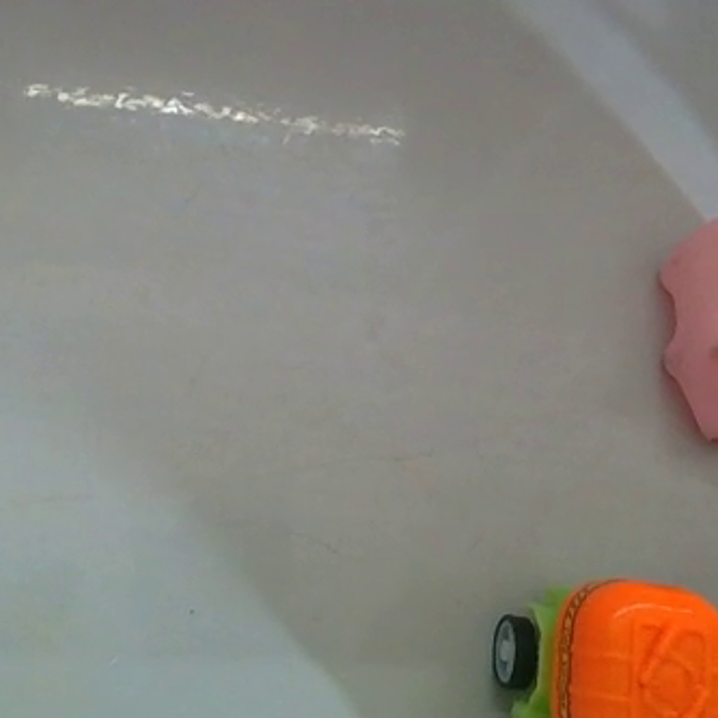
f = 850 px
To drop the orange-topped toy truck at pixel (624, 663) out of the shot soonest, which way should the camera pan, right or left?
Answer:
left
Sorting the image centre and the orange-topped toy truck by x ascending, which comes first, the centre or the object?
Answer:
the centre
